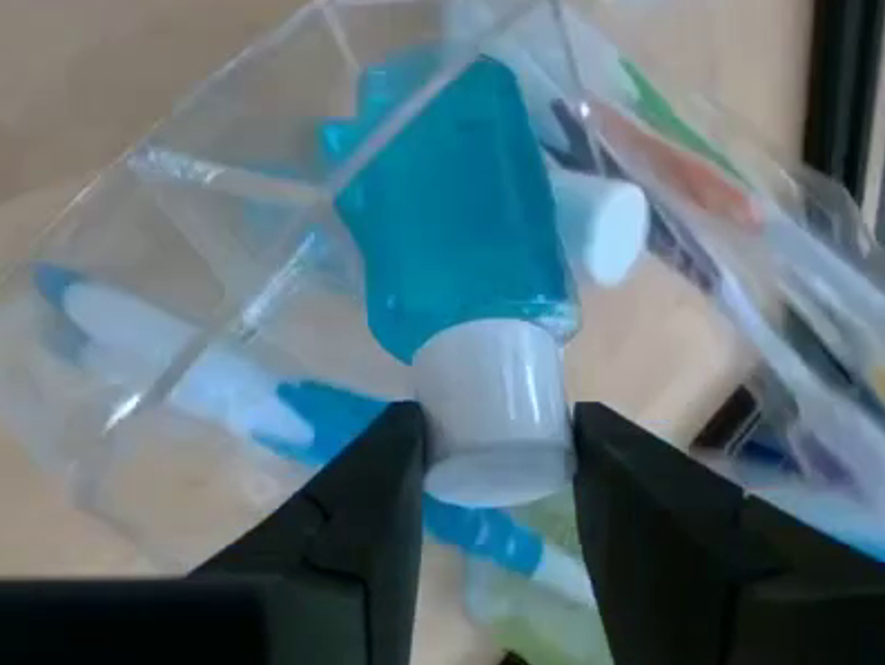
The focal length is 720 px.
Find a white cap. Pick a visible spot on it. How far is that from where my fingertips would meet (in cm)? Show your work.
Where the fingertips would meet: at (494, 431), depth ≈ 10.9 cm
White cap: at (489, 371), depth ≈ 10.1 cm
Forward = object depth - fingertip depth = 10.1 - 10.9 = -0.8 cm
Right of the fingertips ≈ -0.1 cm
Down from the fingertips ≈ -1.0 cm
Straight-line distance = sqrt(forward^2 + right^2 + down^2) = sqrt((-0.8)^2 + (-0.1)^2 + (-1.0)^2) = 1.3 cm
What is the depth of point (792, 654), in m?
0.051
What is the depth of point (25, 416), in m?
0.170
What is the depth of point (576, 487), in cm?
9.8
